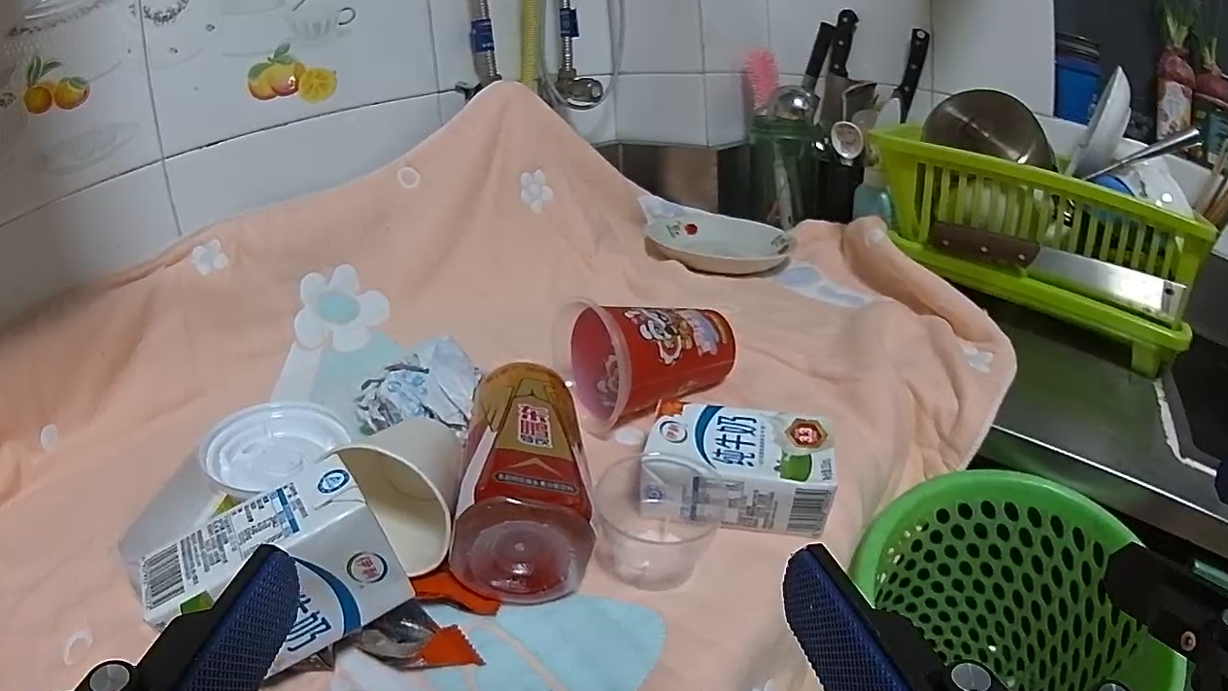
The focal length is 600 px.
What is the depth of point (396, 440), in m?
0.29
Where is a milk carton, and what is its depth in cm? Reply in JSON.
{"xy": [738, 468], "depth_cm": 30.2}
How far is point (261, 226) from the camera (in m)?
0.52
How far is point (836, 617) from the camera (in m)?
0.08
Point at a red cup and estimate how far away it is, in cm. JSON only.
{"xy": [651, 357], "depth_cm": 37.9}
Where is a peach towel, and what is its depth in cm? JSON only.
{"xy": [82, 454], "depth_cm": 40.8}
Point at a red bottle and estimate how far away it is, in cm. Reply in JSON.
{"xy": [525, 483], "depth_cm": 26.3}
